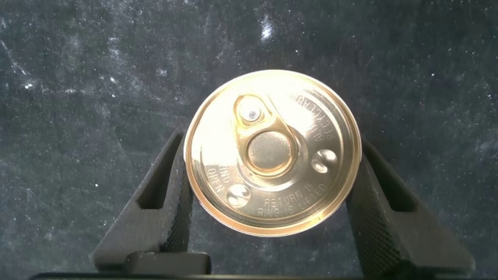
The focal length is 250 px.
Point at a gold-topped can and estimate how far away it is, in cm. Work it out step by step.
Pixel: (272, 155)
Opposite edges: (195, 114), (349, 191)
Size in pixels = sqrt((349 - 195)^2 + (191 - 114)^2) = 172 px
True size ≈ 6.8 cm
Depth = focal length * true size / size in pixels = 250 * 6.8 / 172 = 9.9 cm
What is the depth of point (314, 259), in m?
0.148
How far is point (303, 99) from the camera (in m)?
0.094
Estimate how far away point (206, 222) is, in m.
0.142
